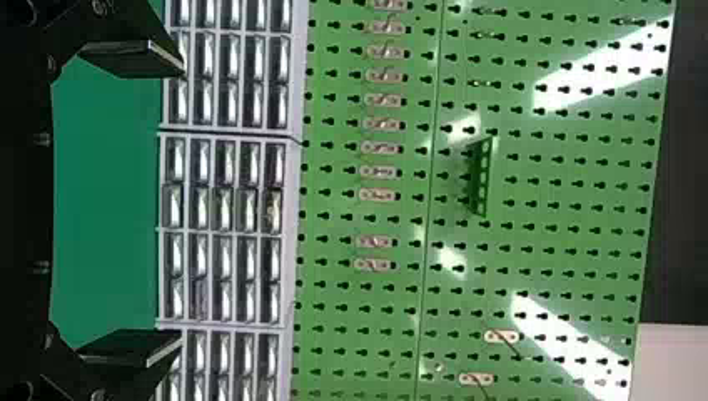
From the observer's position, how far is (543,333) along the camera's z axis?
80.0cm

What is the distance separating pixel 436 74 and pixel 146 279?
2.212ft

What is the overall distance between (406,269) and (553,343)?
375mm

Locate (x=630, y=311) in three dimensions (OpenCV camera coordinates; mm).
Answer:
(618, 242, 802)

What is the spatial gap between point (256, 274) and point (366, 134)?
1.182ft

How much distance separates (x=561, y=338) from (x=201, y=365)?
75.9 cm

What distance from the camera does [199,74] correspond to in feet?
1.968

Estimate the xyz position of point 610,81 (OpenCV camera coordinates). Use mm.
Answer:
(546, -264, 765)

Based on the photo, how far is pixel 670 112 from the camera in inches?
32.98

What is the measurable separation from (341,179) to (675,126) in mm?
799

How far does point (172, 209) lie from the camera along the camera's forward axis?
1.970 ft

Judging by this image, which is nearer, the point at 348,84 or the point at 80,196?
the point at 80,196

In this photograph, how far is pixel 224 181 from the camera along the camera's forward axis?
0.606m

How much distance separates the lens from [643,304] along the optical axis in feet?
2.888

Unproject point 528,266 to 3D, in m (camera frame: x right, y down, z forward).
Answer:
(0.380, 0.137, 0.789)

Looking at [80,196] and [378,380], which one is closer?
[80,196]

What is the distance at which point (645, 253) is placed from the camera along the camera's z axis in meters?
0.791

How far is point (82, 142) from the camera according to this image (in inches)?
17.94

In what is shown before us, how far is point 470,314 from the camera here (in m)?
0.794

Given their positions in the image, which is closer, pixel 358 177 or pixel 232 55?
pixel 232 55

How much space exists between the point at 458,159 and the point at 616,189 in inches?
14.07

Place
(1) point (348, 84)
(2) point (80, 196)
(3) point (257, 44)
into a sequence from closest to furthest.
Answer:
(2) point (80, 196)
(3) point (257, 44)
(1) point (348, 84)

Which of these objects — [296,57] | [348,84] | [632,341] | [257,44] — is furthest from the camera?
[632,341]
